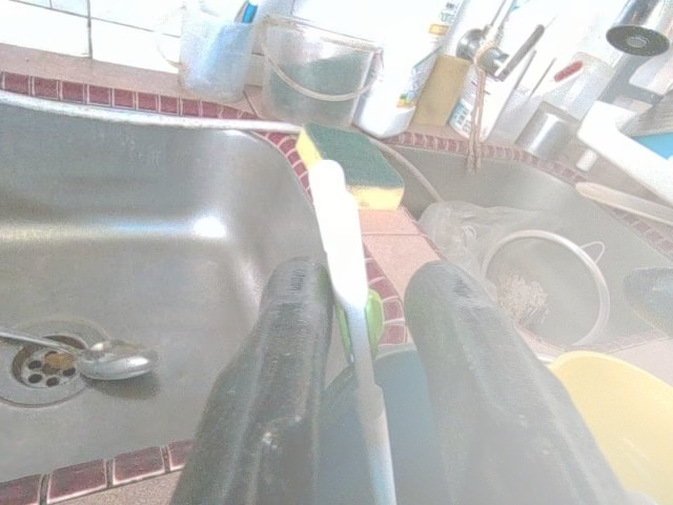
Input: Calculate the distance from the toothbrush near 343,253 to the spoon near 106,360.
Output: about 327 millimetres
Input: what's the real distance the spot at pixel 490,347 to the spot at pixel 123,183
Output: about 431 millimetres
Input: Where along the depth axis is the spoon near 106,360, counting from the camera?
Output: about 339 millimetres
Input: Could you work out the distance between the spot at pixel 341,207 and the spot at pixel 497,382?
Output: about 44 millimetres
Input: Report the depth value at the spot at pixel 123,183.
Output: about 416 millimetres
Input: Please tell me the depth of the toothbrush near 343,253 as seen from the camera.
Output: about 88 millimetres
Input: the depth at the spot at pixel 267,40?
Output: about 385 millimetres
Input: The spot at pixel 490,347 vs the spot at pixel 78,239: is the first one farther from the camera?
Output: no
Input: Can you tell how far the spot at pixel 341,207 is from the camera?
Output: about 87 millimetres
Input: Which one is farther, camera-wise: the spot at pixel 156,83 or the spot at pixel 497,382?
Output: the spot at pixel 156,83
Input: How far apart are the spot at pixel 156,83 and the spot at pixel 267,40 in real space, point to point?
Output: about 121 millimetres
